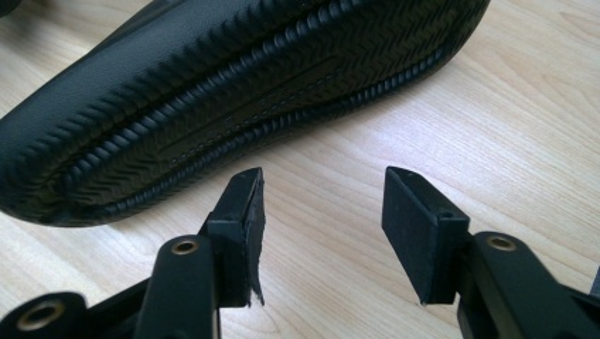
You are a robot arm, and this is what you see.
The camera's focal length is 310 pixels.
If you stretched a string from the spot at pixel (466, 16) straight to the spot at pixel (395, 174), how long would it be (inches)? 4.9 inches
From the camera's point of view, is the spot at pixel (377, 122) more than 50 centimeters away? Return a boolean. False
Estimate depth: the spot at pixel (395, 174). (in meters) 0.096 meters
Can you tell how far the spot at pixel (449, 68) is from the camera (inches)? 8.4 inches
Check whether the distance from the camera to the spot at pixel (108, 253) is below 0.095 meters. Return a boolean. False
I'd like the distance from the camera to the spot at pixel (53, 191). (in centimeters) 14.3 centimeters
